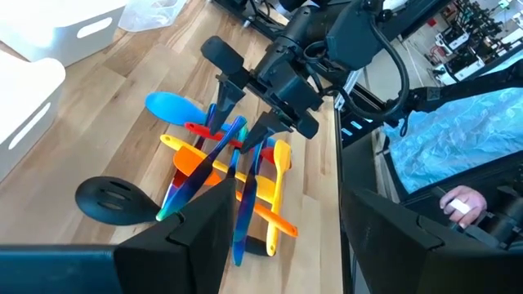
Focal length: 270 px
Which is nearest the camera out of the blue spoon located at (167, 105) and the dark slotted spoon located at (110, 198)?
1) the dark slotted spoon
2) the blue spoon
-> 1
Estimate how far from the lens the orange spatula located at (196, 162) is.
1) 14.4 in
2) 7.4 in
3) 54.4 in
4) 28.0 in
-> 1
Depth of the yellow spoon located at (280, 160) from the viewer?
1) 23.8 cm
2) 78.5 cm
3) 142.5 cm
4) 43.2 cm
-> 4
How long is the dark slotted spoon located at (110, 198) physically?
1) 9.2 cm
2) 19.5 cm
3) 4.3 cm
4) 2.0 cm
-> 1
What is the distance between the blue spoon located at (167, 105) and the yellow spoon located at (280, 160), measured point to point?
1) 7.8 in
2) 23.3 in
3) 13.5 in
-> 1
